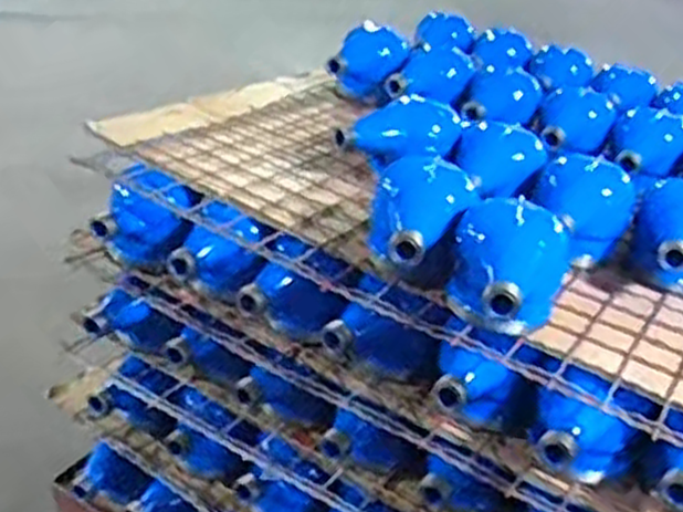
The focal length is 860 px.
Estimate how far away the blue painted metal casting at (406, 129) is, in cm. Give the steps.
Opposite edges: (334, 135), (462, 122)
Actual span ≈ 12.4 cm
Span in pixels = √((462 − 334)² + (135 − 122)²) = 129 px
Distance from the camera = focal length × actual span ÷ span in pixels = 860 × 12.4 ÷ 129 = 82.7 cm
